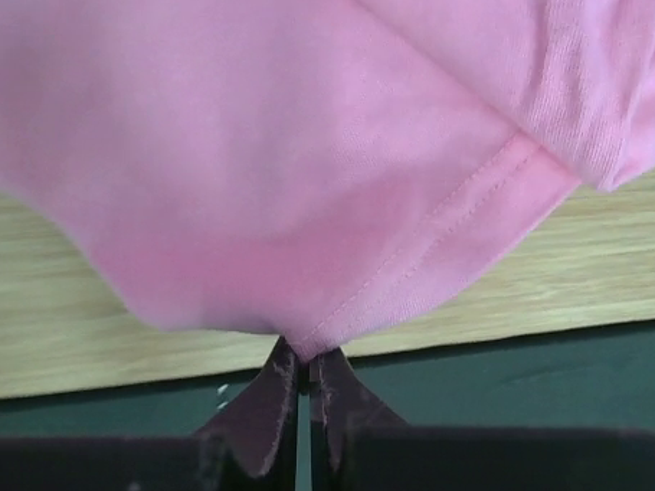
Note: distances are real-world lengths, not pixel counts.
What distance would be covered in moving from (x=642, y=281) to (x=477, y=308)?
0.06 metres

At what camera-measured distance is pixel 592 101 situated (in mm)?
135

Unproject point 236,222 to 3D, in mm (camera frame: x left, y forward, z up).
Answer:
(22, 135, 5)

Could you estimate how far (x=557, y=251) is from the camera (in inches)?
6.57

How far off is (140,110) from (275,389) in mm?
65

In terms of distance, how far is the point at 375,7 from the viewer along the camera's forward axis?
0.403 feet

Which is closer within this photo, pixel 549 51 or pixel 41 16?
pixel 41 16

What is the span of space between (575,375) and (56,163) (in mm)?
174

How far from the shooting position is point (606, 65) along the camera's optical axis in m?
0.13

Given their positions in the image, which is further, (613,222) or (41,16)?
(613,222)

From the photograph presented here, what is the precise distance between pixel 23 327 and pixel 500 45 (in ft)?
0.44

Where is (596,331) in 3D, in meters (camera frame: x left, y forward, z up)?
(-0.091, 0.190, -0.029)

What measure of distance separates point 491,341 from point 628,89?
0.08 metres

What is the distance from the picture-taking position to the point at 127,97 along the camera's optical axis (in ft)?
0.39

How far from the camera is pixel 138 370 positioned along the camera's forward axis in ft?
0.51

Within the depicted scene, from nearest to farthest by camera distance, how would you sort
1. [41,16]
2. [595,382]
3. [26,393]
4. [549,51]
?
[41,16] < [549,51] < [26,393] < [595,382]

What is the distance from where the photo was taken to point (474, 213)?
145mm

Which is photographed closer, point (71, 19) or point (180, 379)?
point (71, 19)

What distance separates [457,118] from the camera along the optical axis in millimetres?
137

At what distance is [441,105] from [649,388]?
147 millimetres

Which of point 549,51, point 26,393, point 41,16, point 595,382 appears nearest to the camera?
point 41,16

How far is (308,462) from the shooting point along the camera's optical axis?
181mm

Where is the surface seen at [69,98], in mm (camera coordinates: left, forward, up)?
(53, 117, 30)
